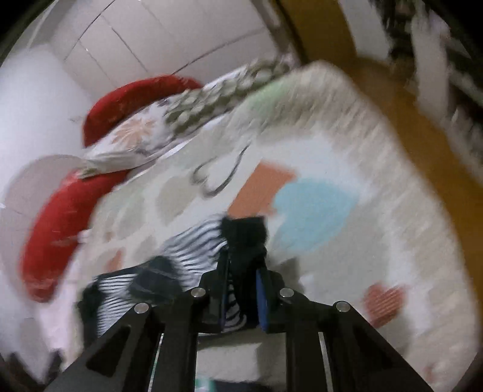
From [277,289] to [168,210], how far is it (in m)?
0.291

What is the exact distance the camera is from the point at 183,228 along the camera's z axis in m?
0.284

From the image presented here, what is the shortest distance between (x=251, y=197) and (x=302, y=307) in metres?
0.185

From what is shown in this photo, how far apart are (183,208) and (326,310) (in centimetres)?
28.5

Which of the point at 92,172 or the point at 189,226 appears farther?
the point at 92,172

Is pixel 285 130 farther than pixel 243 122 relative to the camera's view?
No

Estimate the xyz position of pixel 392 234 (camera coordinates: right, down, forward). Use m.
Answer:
(0.148, 0.025, 0.132)

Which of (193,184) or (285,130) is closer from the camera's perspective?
(285,130)

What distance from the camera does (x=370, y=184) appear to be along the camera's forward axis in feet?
0.551

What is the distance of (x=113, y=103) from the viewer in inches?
20.23

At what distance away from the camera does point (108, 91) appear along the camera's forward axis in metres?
1.463

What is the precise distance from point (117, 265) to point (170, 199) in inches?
7.39

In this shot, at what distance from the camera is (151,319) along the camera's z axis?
6.1 centimetres

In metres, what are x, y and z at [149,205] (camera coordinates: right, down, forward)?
(-0.197, -0.007, 0.377)

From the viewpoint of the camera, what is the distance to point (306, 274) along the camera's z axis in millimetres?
157

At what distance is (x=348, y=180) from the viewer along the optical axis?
18.3 centimetres

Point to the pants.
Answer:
(245, 238)

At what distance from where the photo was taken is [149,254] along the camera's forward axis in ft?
0.945
